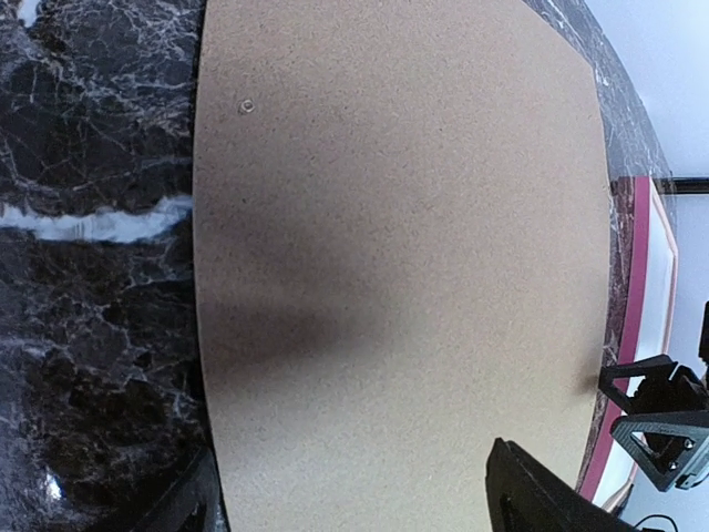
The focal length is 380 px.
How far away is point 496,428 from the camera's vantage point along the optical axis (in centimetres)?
17.3

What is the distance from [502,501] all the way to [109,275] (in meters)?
0.112

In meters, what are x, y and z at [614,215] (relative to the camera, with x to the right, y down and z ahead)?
(0.242, -0.046, 0.280)

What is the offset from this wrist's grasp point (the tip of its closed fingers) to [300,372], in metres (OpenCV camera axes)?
(-0.016, -0.022, 0.018)

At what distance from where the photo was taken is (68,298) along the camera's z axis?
7.4cm

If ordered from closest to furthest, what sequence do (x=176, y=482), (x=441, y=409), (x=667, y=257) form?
(x=176, y=482)
(x=441, y=409)
(x=667, y=257)

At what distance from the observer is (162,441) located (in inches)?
3.46

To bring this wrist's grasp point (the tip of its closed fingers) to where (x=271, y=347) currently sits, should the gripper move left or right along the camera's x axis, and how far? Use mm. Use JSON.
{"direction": "left", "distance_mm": 23}

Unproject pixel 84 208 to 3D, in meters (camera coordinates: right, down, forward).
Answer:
(-0.062, -0.014, 0.075)

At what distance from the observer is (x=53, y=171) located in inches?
2.74

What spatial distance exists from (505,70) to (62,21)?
0.191 meters

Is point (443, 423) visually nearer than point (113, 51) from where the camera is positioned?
No

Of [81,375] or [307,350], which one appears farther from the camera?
[307,350]

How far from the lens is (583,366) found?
24.2cm

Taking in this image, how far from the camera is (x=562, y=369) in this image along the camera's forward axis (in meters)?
0.217

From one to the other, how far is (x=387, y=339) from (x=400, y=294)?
1.6cm

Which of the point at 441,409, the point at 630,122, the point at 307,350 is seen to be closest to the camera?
the point at 307,350

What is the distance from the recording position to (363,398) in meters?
0.124

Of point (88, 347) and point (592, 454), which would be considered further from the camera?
point (592, 454)

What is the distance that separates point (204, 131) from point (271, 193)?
2.6cm

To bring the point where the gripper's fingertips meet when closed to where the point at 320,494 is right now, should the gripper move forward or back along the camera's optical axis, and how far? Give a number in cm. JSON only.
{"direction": "forward", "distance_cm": 2.3}

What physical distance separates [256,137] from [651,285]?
52.4cm

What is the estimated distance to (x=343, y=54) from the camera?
11.4 cm

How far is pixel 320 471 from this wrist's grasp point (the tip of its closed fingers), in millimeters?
29

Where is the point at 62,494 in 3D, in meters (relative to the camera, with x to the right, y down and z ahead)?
(-0.077, 0.062, 0.070)

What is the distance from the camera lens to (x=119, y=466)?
80mm

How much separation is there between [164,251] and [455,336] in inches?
4.48
